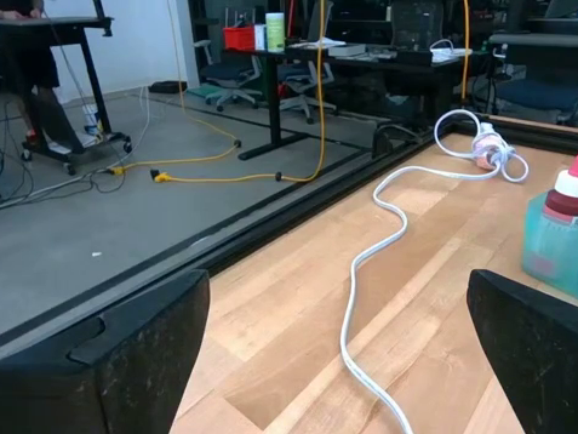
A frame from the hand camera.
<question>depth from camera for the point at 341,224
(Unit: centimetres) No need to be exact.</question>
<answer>46</answer>
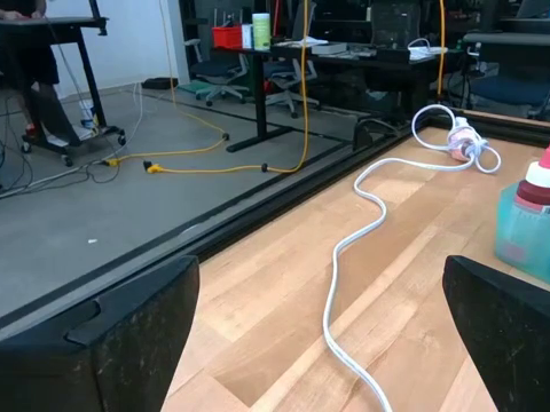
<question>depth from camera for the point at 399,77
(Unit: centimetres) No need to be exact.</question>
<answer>240</answer>
